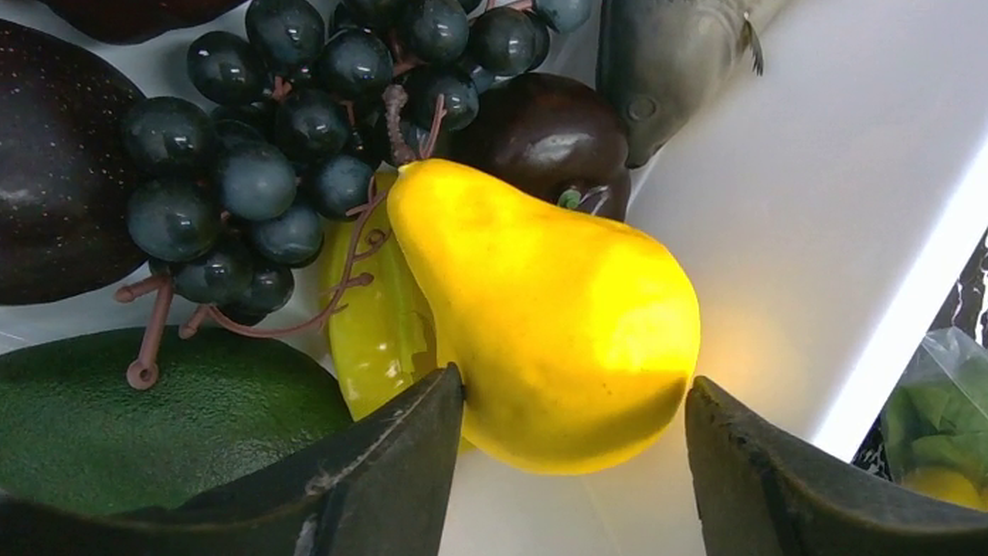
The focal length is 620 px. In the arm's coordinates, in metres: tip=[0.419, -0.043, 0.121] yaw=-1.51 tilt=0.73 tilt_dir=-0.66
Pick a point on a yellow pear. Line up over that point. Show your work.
Yellow pear: at (557, 291)
Spot straight below the gripper: (570, 380)
Offset right in the picture ≈ -0.004 m
Offset up in the picture ≈ 0.024 m
Picture right, in the arm's axes = (cos(yaw), sin(yaw)) = (cos(-1.51), sin(-1.51)) = (0.061, -0.998)
Picture up, in the arm's axes = (-sin(yaw), cos(yaw)) = (0.998, 0.061)
Move = offset right * picture right + offset up * picture up = -0.004 * (0.061, -0.998) + 0.024 * (0.998, 0.061) = (0.024, 0.005) m
Target = tip + move = (0.419, -0.043) + (0.024, 0.005) = (0.443, -0.038) m
Length of the move = sqrt(0.024^2 + 0.005^2) = 0.025 m
Lined up before moving (within 0.02 m)? 0.025 >= 0.02, so no
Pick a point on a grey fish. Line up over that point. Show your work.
Grey fish: at (688, 6)
Spot straight below the gripper: (570, 380)
Offset right in the picture ≈ 0.065 m
Offset up in the picture ≈ 0.090 m
Picture right, in the arm's axes = (cos(yaw), sin(yaw)) = (cos(-1.51), sin(-1.51)) = (0.061, -0.998)
Picture up, in the arm's axes = (-sin(yaw), cos(yaw)) = (0.998, 0.061)
Move = offset right * picture right + offset up * picture up = 0.065 * (0.061, -0.998) + 0.090 * (0.998, 0.061) = (0.094, -0.059) m
Target = tip + move = (0.419, -0.043) + (0.094, -0.059) = (0.513, -0.102) m
Length of the move = sqrt(0.094^2 + (-0.059)^2) = 0.111 m
Lined up before moving (within 0.02 m)? 0.111 >= 0.02, so no
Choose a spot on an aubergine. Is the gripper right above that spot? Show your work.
Aubergine: at (65, 176)
Spot straight below the gripper: (570, 380)
Offset right in the picture ≈ -0.094 m
Offset up in the picture ≈ 0.051 m
Picture right, in the arm's axes = (cos(yaw), sin(yaw)) = (cos(-1.51), sin(-1.51)) = (0.061, -0.998)
Picture up, in the arm's axes = (-sin(yaw), cos(yaw)) = (0.998, 0.061)
Move = offset right * picture right + offset up * picture up = -0.094 * (0.061, -0.998) + 0.051 * (0.998, 0.061) = (0.045, 0.097) m
Target = tip + move = (0.419, -0.043) + (0.045, 0.097) = (0.464, 0.054) m
Length of the move = sqrt(0.045^2 + 0.097^2) = 0.107 m
Lined up (within 0.02 m)? 0.107 >= 0.02, so no
